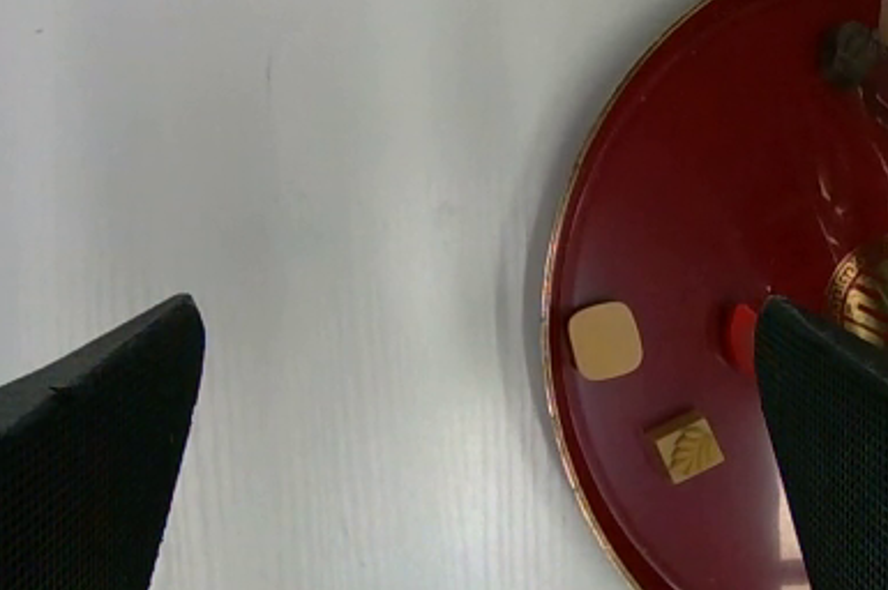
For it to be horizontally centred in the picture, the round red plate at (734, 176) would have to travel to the left.
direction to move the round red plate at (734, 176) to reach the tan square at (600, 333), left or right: left
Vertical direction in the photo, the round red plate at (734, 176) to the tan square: down.
